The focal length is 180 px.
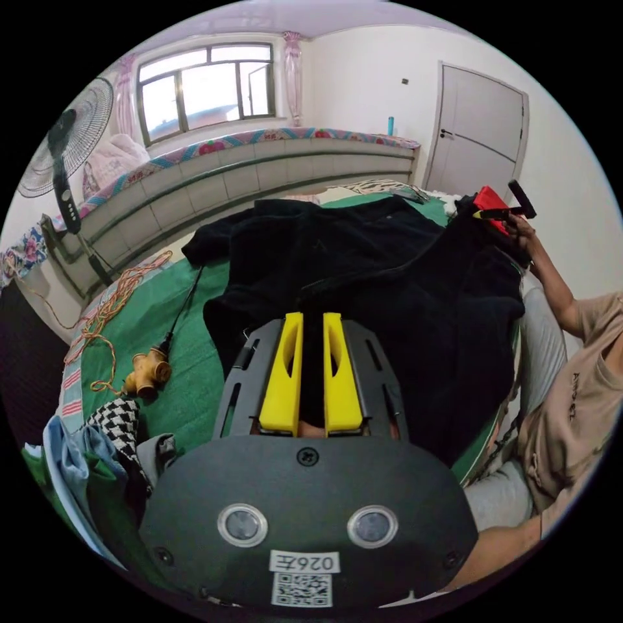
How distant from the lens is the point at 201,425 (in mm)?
229

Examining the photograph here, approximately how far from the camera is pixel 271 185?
112.6cm

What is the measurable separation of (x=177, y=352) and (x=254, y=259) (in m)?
0.260

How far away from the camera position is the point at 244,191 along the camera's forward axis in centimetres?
102.8

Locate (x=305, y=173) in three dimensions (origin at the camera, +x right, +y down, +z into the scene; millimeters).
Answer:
(-80, -1171, 1216)

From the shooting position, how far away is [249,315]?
30.2 cm

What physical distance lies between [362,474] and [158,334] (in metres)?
0.483

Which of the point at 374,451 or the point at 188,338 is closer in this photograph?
the point at 374,451

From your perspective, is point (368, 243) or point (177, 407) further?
point (368, 243)

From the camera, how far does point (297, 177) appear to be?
1201 millimetres

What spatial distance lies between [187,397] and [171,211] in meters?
1.151

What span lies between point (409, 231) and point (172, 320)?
0.724 meters

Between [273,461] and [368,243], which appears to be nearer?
[273,461]

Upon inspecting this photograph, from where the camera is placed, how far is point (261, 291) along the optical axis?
329mm

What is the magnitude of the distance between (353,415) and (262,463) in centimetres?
3.8

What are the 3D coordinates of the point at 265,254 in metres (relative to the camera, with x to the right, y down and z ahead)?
(-0.111, -0.144, 0.389)

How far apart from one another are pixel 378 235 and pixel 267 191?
1.095 m

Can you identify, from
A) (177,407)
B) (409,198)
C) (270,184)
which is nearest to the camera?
(177,407)

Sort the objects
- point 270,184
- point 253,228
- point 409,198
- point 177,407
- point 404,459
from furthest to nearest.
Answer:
point 270,184, point 409,198, point 253,228, point 177,407, point 404,459

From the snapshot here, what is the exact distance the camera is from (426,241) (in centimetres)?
48.4

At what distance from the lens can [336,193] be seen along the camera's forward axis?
0.808 meters

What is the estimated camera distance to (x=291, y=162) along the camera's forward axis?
3.541 ft

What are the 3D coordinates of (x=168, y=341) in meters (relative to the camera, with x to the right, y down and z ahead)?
(-0.307, 0.050, 0.308)
